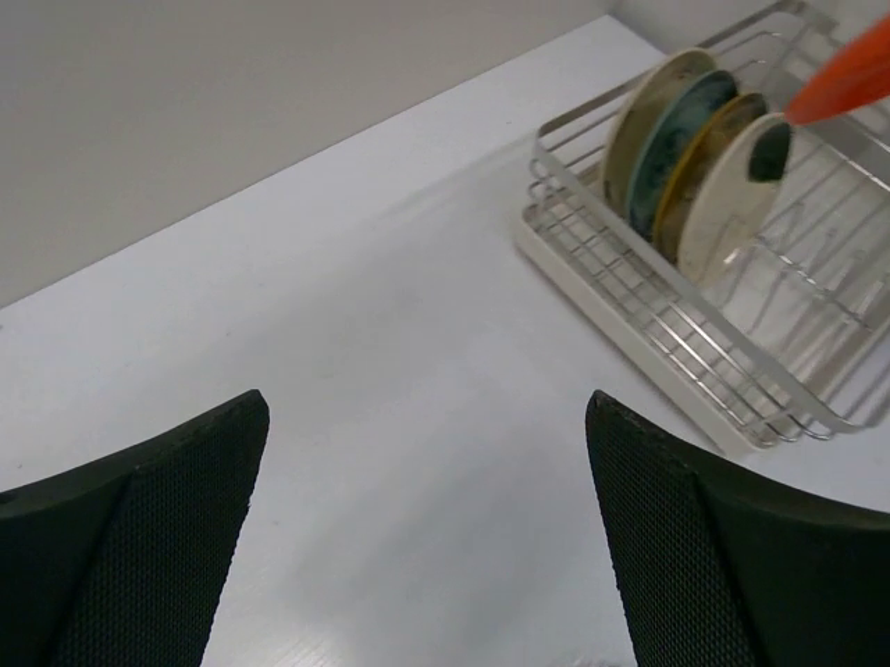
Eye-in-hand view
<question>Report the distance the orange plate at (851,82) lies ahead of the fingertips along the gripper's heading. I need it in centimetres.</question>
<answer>Something like 15.6 centimetres.</answer>
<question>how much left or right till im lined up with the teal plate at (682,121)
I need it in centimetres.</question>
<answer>Estimate: 18.5 centimetres right.</answer>
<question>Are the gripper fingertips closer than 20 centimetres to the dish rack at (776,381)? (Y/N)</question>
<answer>N.</answer>
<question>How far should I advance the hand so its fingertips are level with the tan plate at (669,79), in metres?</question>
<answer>0.345 metres more.</answer>
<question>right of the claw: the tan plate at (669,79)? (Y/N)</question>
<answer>Y.</answer>
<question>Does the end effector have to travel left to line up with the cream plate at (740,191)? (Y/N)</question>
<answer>N.</answer>
